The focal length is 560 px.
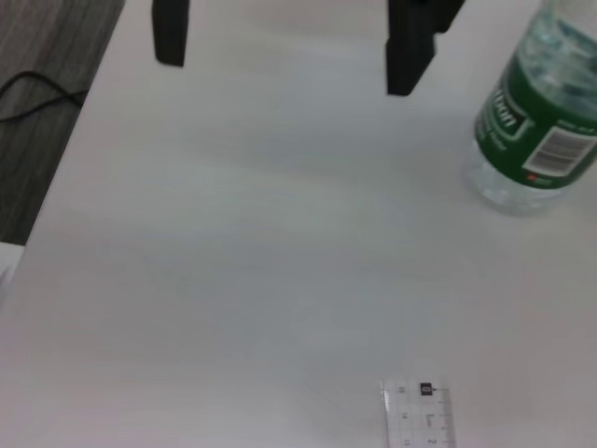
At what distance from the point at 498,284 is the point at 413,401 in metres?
0.074

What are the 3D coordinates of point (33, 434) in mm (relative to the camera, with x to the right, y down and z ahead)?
(-107, 82, 224)

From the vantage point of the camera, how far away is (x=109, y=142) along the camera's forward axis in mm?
290

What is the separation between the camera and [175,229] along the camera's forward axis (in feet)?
0.888

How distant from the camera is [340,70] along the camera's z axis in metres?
0.330

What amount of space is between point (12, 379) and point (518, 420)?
0.212 m

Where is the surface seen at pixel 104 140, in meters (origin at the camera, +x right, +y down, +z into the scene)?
(-0.102, -0.043, 0.290)

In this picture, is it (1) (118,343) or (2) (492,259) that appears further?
(2) (492,259)

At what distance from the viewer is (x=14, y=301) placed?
24.7 centimetres

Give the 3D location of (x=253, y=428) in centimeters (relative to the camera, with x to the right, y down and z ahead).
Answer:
(-2.1, 8.3, 23.3)

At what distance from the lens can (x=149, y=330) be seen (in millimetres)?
247

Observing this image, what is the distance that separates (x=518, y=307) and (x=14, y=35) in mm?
1277

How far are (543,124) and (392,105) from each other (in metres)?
0.101

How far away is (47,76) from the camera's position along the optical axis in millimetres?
1188

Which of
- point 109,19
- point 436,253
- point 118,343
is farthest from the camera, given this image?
point 109,19

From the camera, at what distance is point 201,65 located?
12.64 inches

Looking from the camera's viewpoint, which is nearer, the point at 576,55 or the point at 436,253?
the point at 576,55

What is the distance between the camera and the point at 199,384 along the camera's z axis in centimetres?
23.9

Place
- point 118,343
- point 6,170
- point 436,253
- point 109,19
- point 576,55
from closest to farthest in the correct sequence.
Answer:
point 576,55 < point 118,343 < point 436,253 < point 6,170 < point 109,19

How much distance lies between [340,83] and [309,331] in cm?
14.9

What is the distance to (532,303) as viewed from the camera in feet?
0.893

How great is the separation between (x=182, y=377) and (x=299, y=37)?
0.685ft

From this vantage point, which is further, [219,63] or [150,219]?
[219,63]
